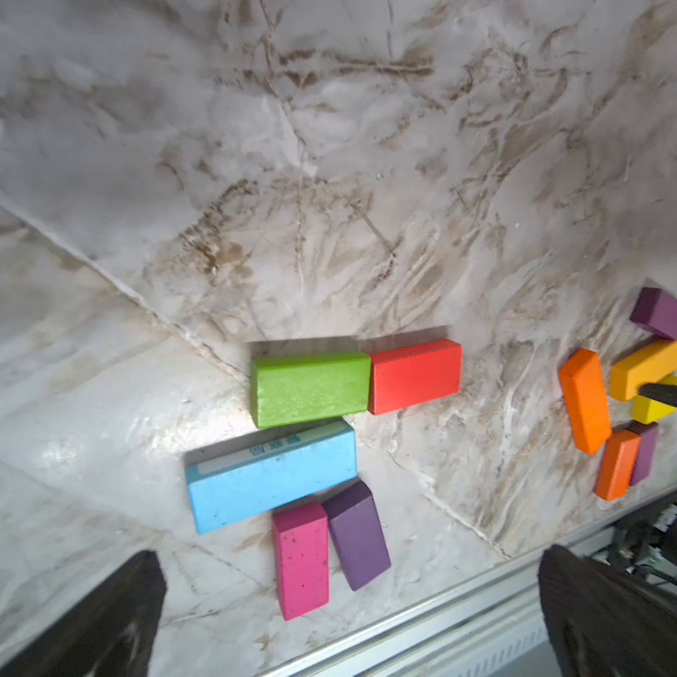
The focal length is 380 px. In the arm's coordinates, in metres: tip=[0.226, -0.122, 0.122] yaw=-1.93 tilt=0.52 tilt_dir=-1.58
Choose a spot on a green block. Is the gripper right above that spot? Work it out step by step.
Green block: pixel (307, 386)
Going straight down, the gripper lands at: (248, 405)
Offset right in the picture ≈ 0.027 m
Offset up in the picture ≈ 0.006 m
Picture right, in the arm's axes = (cos(yaw), sin(yaw)) = (cos(-1.93), sin(-1.93)) = (-0.352, -0.936)
Picture up, in the arm's axes = (-sin(yaw), cos(yaw)) = (0.936, -0.352)
Move = offset right × picture right + offset up × picture up = 0.027 × (-0.352, -0.936) + 0.006 × (0.936, -0.352) = (-0.004, -0.027) m
Goal = tip + move = (0.226, -0.122) + (-0.004, -0.027) = (0.222, -0.149) m
Length of the move = √((-0.004)² + (-0.027)²) = 0.027 m
Lined up (within 0.02 m)? 0.027 ≥ 0.02, so no
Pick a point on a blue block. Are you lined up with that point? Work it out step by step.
Blue block: pixel (239, 485)
Going straight down, the gripper lands at: (248, 405)
Offset right in the picture ≈ -0.008 m
Offset up in the picture ≈ -0.035 m
Picture right, in the arm's axes = (cos(yaw), sin(yaw)) = (cos(-1.93), sin(-1.93)) = (-0.352, -0.936)
Picture up, in the arm's axes = (-sin(yaw), cos(yaw)) = (0.936, -0.352)
Move = offset right × picture right + offset up × picture up = -0.008 × (-0.352, -0.936) + (-0.035) × (0.936, -0.352) = (-0.030, 0.020) m
Goal = tip + move = (0.226, -0.122) + (-0.030, 0.020) = (0.196, -0.102) m
Length of the move = √((-0.030)² + 0.020²) = 0.036 m
Lined up (within 0.02 m)? 0.036 ≥ 0.02, so no
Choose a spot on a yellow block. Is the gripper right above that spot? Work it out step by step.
Yellow block: pixel (656, 360)
Going straight down, the gripper lands at: (248, 405)
Offset right in the picture ≈ 0.349 m
Offset up in the picture ≈ -0.029 m (as if seen from straight overhead; perspective puts the point's pixel above the landing spot)
Picture right, in the arm's axes = (cos(yaw), sin(yaw)) = (cos(-1.93), sin(-1.93)) = (-0.352, -0.936)
Picture up, in the arm's axes = (-sin(yaw), cos(yaw)) = (0.936, -0.352)
Move = offset right × picture right + offset up × picture up = 0.349 × (-0.352, -0.936) + (-0.029) × (0.936, -0.352) = (-0.150, -0.316) m
Goal = tip + move = (0.226, -0.122) + (-0.150, -0.316) = (0.076, -0.438) m
Length of the move = √((-0.150)² + (-0.316)²) = 0.350 m
Lined up (within 0.02 m)? 0.350 ≥ 0.02, so no
